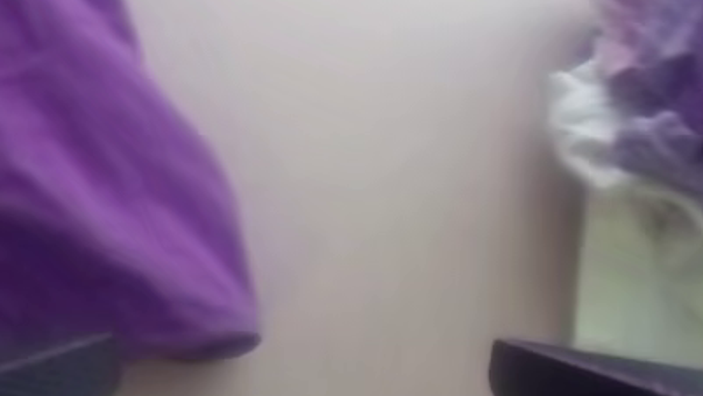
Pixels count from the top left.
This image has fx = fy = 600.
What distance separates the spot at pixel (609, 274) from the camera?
29.4 cm

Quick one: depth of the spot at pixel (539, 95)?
35.4 cm

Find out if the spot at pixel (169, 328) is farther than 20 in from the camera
No

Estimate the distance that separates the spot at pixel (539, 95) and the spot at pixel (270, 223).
18.3 cm

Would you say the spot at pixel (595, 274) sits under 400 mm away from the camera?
Yes

